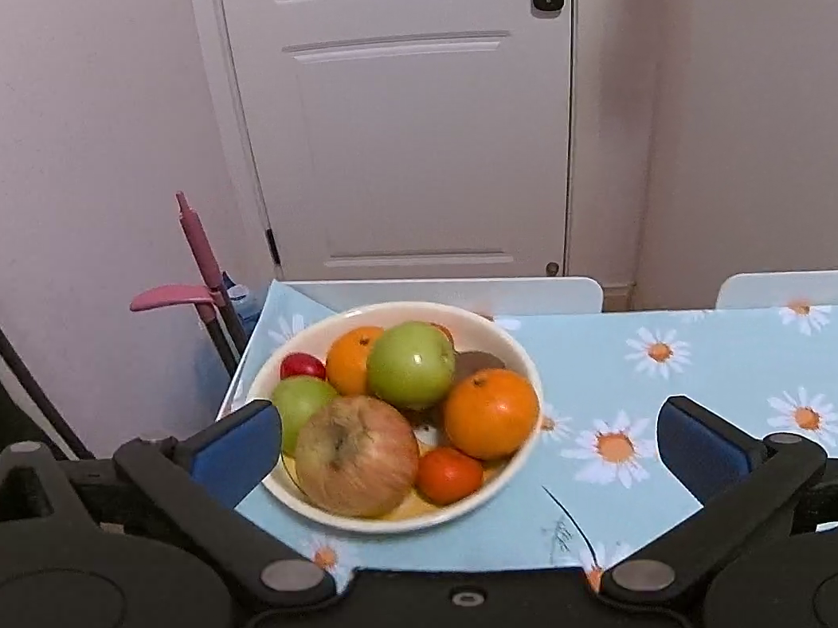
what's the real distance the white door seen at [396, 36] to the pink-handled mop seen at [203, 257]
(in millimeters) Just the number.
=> 805
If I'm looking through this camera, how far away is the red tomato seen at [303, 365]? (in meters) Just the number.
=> 0.412
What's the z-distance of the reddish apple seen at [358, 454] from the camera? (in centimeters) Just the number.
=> 31.0
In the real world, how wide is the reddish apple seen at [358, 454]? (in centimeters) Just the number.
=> 7.3
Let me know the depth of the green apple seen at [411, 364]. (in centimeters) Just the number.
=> 35.5
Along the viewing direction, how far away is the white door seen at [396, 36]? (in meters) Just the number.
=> 1.217
